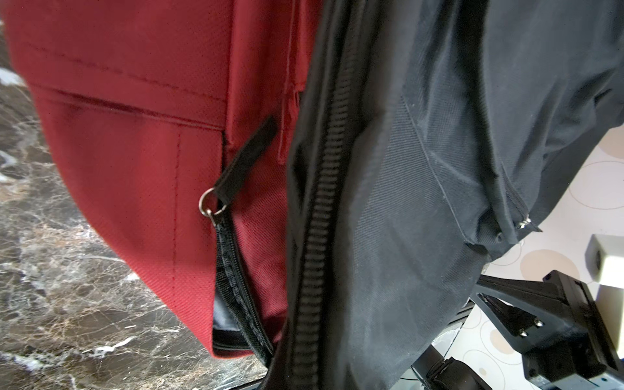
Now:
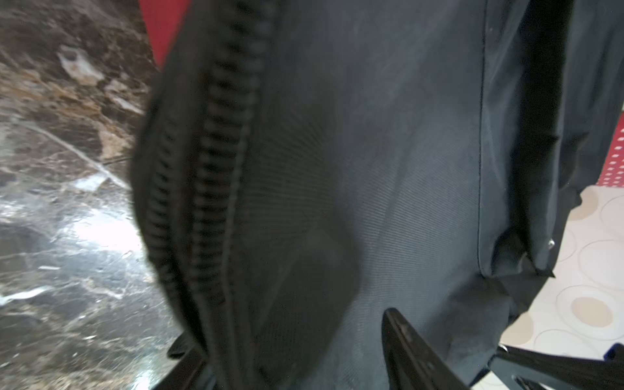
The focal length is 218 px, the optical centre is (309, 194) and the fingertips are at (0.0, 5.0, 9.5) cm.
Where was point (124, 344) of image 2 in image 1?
[189, 355]
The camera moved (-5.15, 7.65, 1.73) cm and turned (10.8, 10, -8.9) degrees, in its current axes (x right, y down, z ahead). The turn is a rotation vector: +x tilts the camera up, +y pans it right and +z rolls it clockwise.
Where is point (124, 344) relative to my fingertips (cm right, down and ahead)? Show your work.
In image 1: (189, 355)
Lens distortion: small, but non-square pixels can throw off triangulation
Depth by eye ≈ 16.1 cm
Right of the camera ≈ -13.7 cm
Down from the camera ≈ 10.4 cm
From the fingertips = (right, down, depth) - fingertips = (-13.7, 10.4, 16.1) - (0.0, 5.0, 9.5) = (-13.7, 5.4, 6.6) cm
Between the fingers? no
